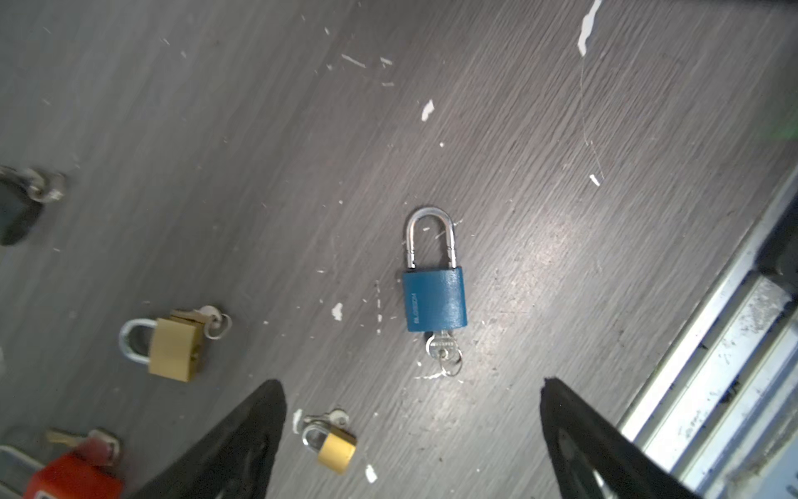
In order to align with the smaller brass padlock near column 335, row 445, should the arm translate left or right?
left
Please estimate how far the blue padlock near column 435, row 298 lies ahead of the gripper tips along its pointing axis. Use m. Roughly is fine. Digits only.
0.08
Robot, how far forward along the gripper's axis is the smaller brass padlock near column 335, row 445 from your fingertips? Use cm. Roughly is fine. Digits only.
4
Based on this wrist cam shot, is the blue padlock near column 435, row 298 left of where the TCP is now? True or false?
False
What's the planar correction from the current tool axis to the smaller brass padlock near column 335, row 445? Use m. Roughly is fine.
left: 0.05 / down: 0.11
